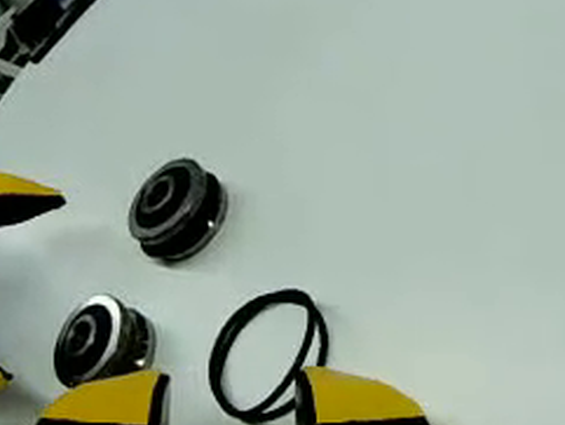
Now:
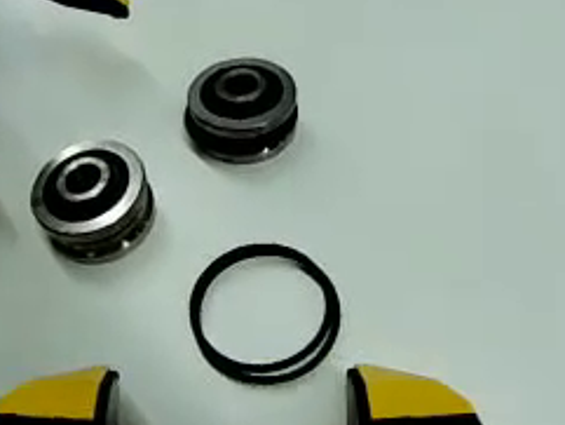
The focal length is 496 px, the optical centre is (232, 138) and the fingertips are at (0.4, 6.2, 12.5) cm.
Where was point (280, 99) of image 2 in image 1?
[190, 183]
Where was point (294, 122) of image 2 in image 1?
[218, 192]
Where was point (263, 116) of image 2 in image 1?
[184, 204]
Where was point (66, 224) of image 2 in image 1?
[84, 375]
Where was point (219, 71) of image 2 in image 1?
[141, 194]
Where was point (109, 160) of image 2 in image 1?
[92, 312]
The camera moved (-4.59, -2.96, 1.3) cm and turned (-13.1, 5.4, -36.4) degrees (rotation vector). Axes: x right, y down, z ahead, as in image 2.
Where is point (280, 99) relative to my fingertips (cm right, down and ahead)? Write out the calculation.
Same point in image 1: (190, 183)
Lens distortion: small
With the camera's turn undone = (190, 183) rotated by (13.1, -5.4, 36.4) degrees = (161, 27)
Shift in x = 161 - 280 = -119 px
Pixels from centre = 161 - 232 = -71 px
Depth = (focal length · move right - pixels from centre · move ahead) / shift = (496 · (-4.59) - (-71) · 1.3) / (-119) = (-2276.64 - (-92.3)) / (-119) = -2184.34 / (-119) = 18.4 cm
Right of the camera = (x - centre x) · depth / focal length = (280 - 232) · 18.4 / 496 = 1.8 cm
Down from the camera = (y - centre y) · depth / focal length = (99 - 138) · 18.4 / 496 = -1.4 cm
Offset = (right, down, depth) - fingertips = (1.8, -1.4, 18.4) - (0.4, 6.2, 12.5) = (1.4, -7.6, 5.9) cm
Would closing now pinch that exact spot? no
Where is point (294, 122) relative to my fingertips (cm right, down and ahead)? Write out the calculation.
Same point in image 1: (218, 192)
Lens distortion: small
With the camera's turn undone = (218, 192) rotated by (13.1, -5.4, 36.4) degrees = (179, 52)
Shift in x = 179 - 294 = -115 px
Pixels from centre = 179 - 232 = -53 px
Depth = (focal length · move right - pixels from centre · move ahead) / shift = (496 · (-4.59) - (-53) · 1.3) / (-115) = (-2276.64 - (-68.9)) / (-115) = -2207.74 / (-115) = 19.2 cm
Right of the camera = (x - centre x) · depth / focal length = (294 - 232) · 19.2 / 496 = 2.4 cm
Down from the camera = (y - centre y) · depth / focal length = (122 - 138) · 19.2 / 496 = -0.6 cm
Offset = (right, down, depth) - fingertips = (2.4, -0.6, 19.2) - (0.4, 6.2, 12.5) = (2.0, -6.8, 6.7) cm
Would closing now pinch that exact spot? no
